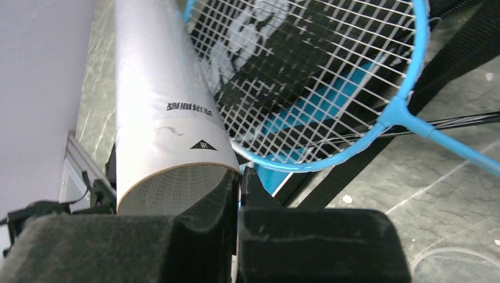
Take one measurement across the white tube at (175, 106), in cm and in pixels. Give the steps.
True size ≈ 5.9 cm
Edges: (117, 107), (215, 106)
Apparent size = √((215 − 117)² + (107 − 106)²) = 98 px
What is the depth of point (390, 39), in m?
0.176
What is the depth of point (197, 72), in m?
0.170
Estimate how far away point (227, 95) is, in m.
0.255
